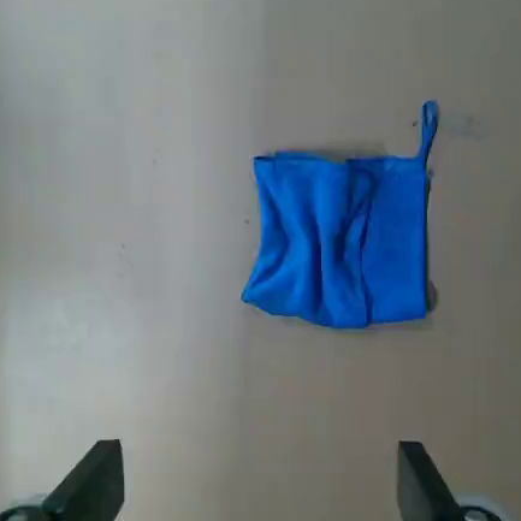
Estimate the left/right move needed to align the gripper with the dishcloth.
Right by 54 millimeters.
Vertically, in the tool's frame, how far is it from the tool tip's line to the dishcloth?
Up by 64 millimeters.
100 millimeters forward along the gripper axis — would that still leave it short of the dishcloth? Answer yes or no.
Yes.
